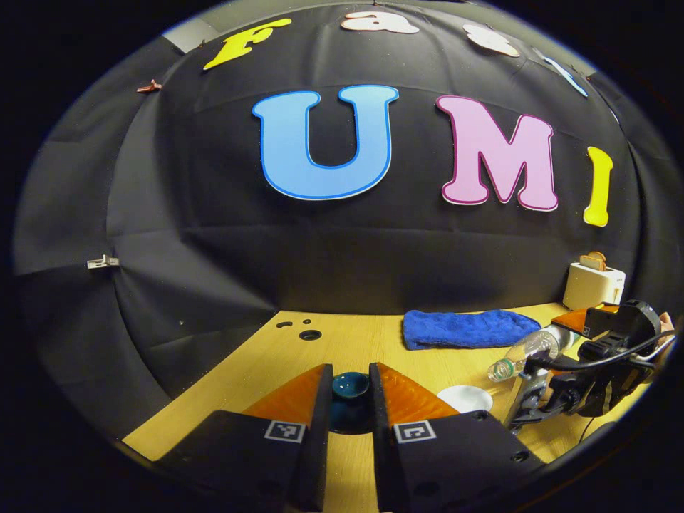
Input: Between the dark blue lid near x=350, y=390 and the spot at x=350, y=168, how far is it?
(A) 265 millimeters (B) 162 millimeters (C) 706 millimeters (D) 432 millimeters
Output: D
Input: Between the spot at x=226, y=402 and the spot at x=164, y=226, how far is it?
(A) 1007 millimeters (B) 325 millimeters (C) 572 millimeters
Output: C
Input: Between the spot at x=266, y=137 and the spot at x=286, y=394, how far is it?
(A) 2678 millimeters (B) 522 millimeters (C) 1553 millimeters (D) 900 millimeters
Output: B
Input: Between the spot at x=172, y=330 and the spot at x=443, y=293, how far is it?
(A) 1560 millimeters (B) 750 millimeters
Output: B
